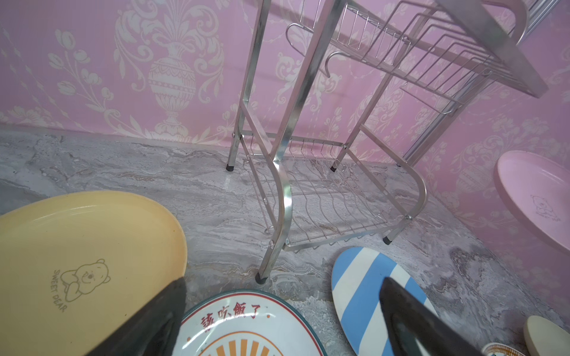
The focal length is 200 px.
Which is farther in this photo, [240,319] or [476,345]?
[476,345]

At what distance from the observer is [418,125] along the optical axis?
2.455 ft

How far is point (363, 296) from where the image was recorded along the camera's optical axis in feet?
1.079

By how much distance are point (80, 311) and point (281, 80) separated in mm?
468

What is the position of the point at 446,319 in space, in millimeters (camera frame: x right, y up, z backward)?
(295, -243, -358)

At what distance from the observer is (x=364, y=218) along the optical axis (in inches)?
19.15

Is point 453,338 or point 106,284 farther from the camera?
point 106,284

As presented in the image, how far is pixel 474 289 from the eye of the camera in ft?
1.450

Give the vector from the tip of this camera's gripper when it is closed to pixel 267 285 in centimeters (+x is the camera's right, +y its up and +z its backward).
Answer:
(-2.2, -10.0, -19.5)

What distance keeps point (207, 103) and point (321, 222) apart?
0.344 metres

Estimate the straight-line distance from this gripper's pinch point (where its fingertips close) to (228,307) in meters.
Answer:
0.184

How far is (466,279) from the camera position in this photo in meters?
0.459

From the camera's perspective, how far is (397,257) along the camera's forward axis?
0.429m

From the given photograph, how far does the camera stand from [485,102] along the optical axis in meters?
0.662

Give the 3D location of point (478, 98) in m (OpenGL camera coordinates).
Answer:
(0.667, 0.240, -0.677)

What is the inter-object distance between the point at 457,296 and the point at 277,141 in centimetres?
48.5

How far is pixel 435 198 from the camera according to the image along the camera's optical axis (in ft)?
2.375

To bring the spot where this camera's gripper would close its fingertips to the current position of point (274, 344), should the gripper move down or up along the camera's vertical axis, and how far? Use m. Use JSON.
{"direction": "down", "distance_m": 0.134}

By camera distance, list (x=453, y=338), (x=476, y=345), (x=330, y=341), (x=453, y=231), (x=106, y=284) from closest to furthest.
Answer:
1. (x=453, y=338)
2. (x=106, y=284)
3. (x=330, y=341)
4. (x=476, y=345)
5. (x=453, y=231)

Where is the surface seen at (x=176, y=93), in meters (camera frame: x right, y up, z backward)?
(-0.214, 0.154, -0.404)

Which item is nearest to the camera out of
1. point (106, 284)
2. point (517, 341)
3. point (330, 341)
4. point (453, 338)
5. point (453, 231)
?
point (453, 338)

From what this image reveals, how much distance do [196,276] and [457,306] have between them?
1.591 feet

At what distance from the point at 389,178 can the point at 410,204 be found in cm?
11.5

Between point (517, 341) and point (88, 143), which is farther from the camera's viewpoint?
point (517, 341)

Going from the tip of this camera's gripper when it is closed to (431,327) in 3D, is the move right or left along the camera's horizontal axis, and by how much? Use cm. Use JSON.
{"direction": "right", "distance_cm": 5.0}

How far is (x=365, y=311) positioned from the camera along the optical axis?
0.310 metres

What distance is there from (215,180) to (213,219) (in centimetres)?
9.0
